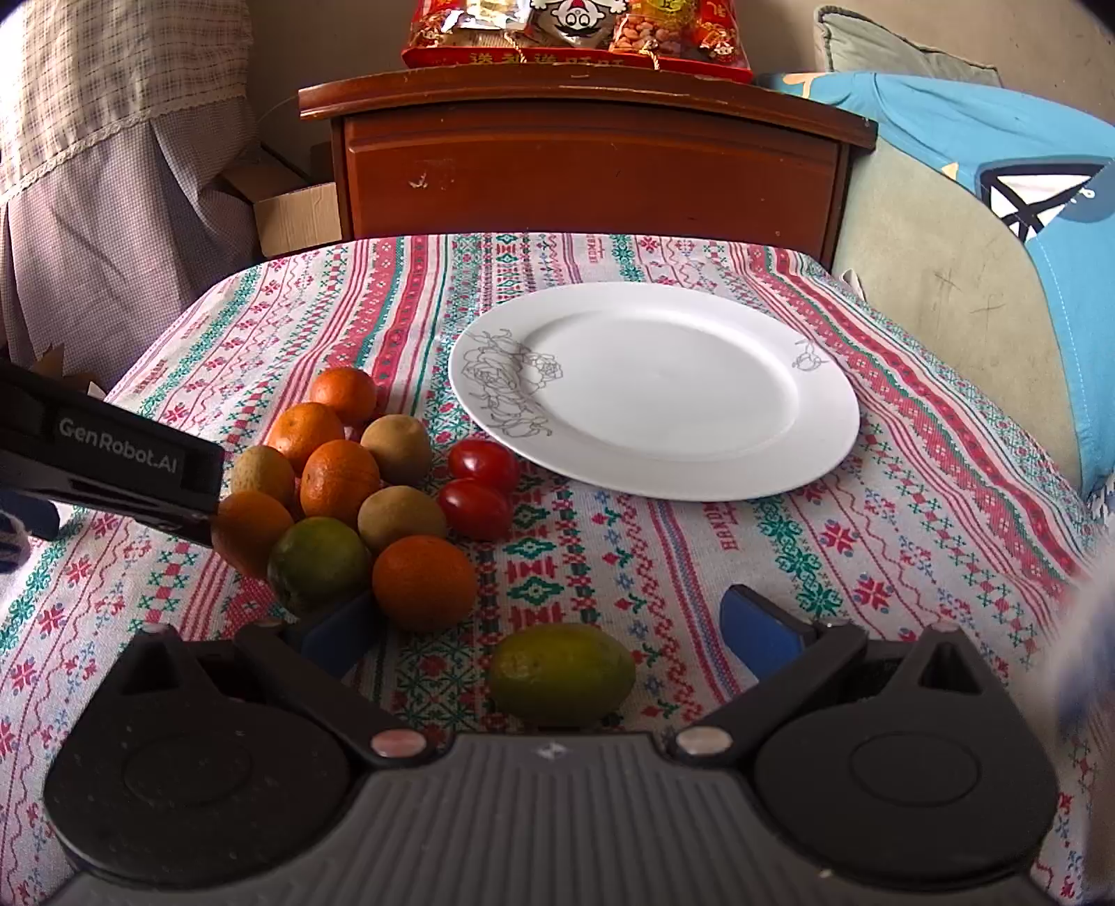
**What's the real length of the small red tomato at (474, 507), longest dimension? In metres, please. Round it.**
0.03 meters

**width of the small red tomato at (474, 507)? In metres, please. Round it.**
0.02 meters

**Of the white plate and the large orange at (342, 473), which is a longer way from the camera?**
The white plate

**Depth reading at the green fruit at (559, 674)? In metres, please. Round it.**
0.11 meters

